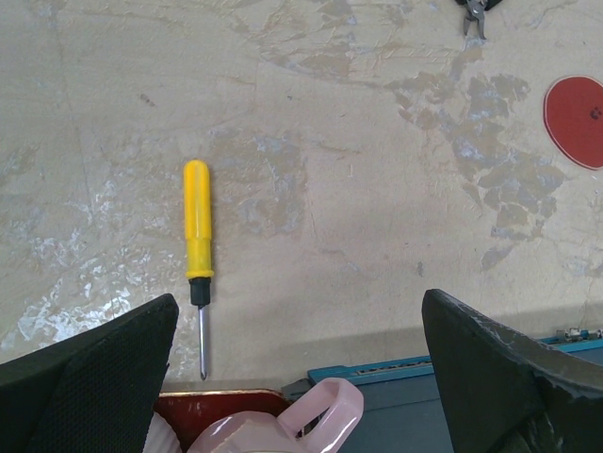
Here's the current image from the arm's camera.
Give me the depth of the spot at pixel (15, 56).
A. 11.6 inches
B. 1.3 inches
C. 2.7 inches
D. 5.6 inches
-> A
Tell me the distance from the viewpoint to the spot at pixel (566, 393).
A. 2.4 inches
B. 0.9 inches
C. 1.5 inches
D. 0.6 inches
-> A
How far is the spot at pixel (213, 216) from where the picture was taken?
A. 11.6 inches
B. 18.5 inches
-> A
